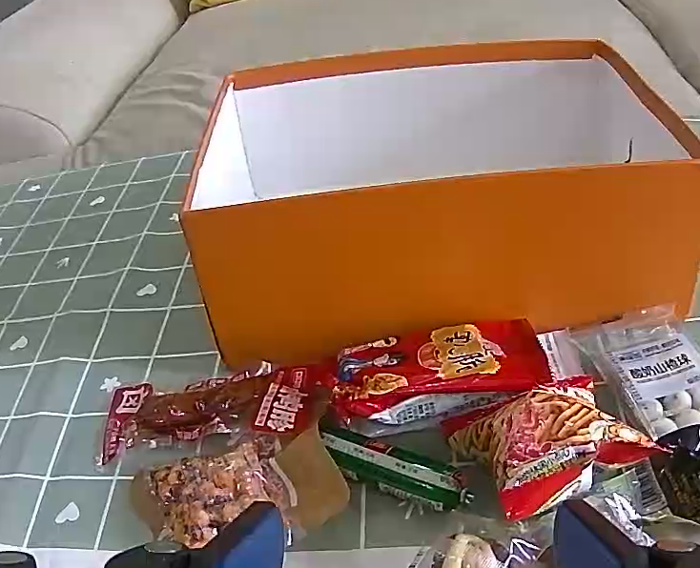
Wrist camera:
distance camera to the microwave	Microwave not found.
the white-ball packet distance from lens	0.366 m.
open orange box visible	Yes.
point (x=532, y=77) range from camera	0.538 m.
